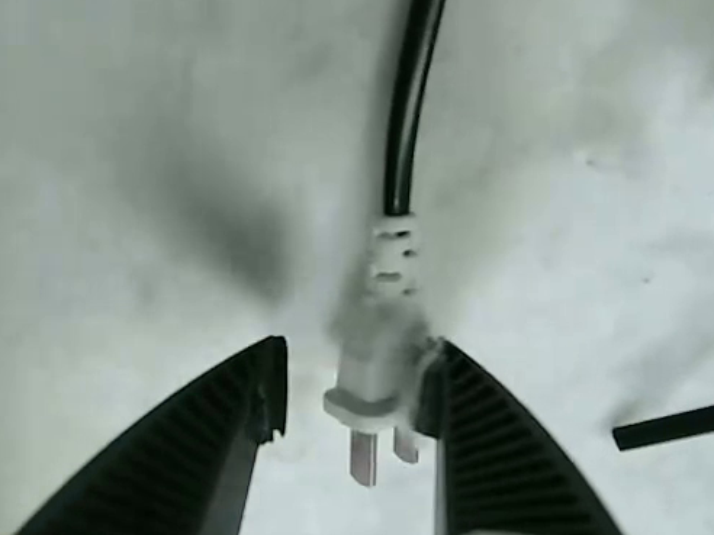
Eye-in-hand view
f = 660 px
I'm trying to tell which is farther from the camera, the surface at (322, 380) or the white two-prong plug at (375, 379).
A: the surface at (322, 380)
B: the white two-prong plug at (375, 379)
A
